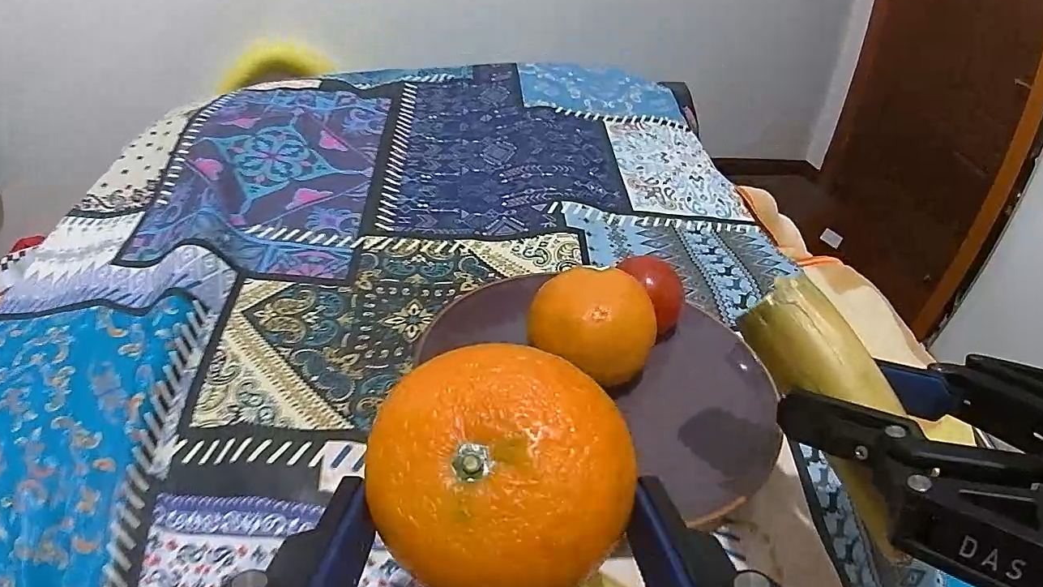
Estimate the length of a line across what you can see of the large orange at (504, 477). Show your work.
Real span ≈ 5.8 cm
Edges: (372, 430), (627, 521)
Apparent span = √((627 - 372)² + (521 - 430)²) = 271 px
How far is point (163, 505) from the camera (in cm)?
18.5
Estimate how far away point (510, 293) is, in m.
0.301
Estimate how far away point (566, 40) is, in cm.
117.0
